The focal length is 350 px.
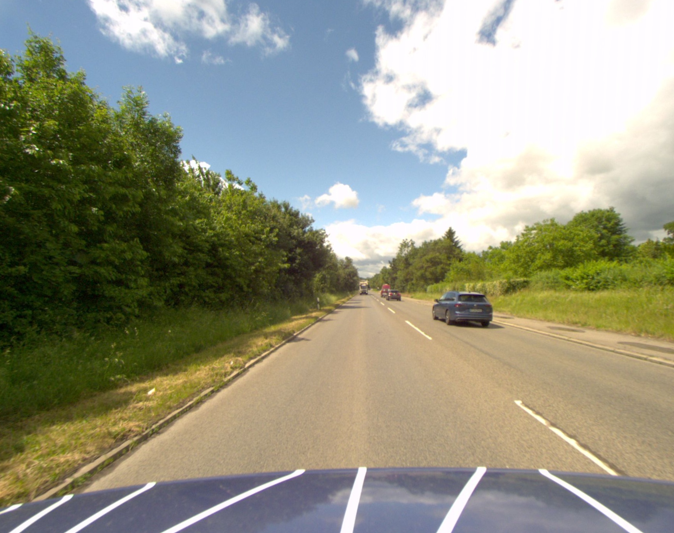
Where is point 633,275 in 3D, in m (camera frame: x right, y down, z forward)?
(16.98, 0.54, 18.84)

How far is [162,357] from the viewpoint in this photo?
7.57 metres

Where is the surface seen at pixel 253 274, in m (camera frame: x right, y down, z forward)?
(-3.77, 0.42, 16.57)

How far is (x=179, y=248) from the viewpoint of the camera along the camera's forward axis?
40.5 ft

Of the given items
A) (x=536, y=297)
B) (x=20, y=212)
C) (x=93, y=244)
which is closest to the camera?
(x=20, y=212)

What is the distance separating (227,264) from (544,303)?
749 inches

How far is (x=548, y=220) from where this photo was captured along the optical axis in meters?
36.9

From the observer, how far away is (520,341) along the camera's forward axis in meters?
10.8

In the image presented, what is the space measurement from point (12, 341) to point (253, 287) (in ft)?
41.2

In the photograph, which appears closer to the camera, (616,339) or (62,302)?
(62,302)

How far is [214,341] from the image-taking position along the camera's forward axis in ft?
34.4

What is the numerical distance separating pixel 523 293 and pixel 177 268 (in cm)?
2490

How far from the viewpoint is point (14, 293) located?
7550 millimetres

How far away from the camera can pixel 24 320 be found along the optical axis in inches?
300

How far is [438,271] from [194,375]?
61389 millimetres

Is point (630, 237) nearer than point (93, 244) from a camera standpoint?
No

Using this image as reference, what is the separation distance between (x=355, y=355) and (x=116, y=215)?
22.8 ft

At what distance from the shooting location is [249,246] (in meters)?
19.5

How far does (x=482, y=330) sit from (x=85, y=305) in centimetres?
1328

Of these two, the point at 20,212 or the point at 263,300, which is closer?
the point at 20,212

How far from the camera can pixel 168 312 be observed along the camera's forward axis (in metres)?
13.9

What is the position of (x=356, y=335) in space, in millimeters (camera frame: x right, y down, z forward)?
(745, 2490, 12427)

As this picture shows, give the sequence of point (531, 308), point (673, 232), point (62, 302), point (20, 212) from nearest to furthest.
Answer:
point (20, 212), point (62, 302), point (531, 308), point (673, 232)
